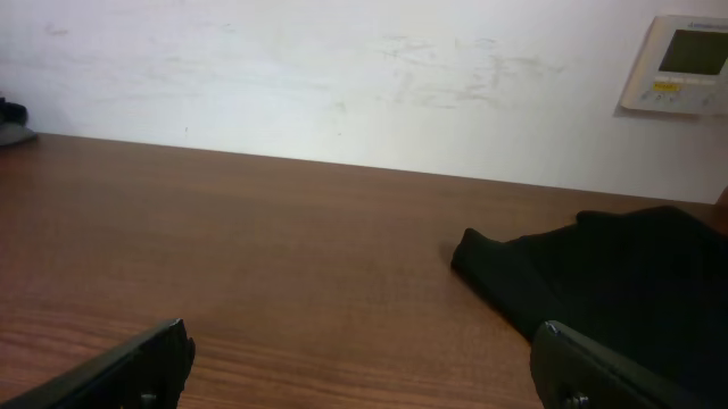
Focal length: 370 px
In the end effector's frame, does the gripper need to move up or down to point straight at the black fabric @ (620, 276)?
down
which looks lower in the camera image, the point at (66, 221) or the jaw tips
the jaw tips
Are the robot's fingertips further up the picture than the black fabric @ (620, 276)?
no
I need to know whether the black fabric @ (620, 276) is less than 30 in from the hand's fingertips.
yes
